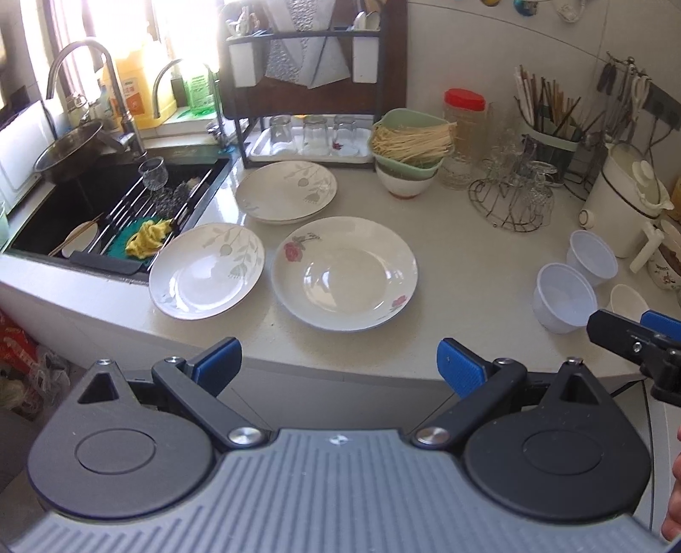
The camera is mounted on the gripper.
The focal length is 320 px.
In this image, the depth of the point at <514, 224> is roughly 55 centimetres.
The point at <572, 203> appears at a camera distance of 62 centimetres.
The point at <608, 244> sits 50 centimetres from the camera.
